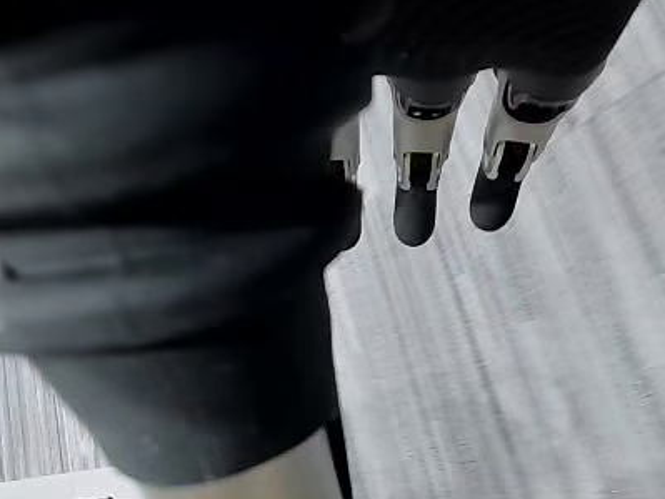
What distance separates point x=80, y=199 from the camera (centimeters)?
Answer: 5.0 cm
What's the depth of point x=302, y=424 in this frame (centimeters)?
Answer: 6.7 cm
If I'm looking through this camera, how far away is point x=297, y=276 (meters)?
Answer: 0.061 m
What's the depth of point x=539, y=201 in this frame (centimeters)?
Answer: 54.4 cm
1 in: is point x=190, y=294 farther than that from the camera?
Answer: Yes
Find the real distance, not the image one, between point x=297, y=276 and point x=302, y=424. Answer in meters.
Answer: 0.022 m
